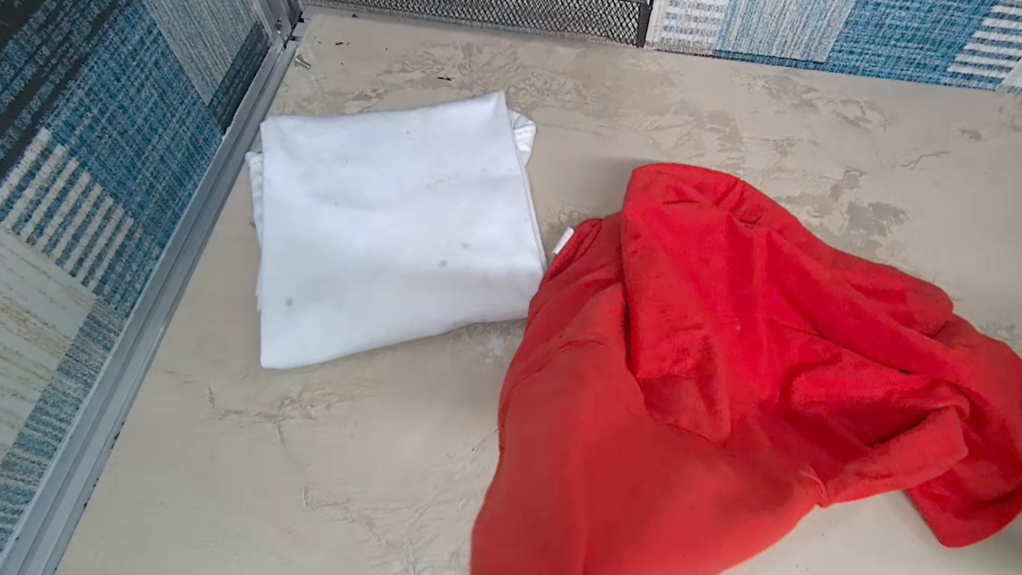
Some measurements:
Q1. Estimate the folded white t-shirt at (397,235)'s real width, not how big it looks in the image. In centimeters, please. Digits only.
A1. 22

Q2. What depth does the camera see the folded white t-shirt at (397,235) at, in centimeters? Digits only.
A2. 43

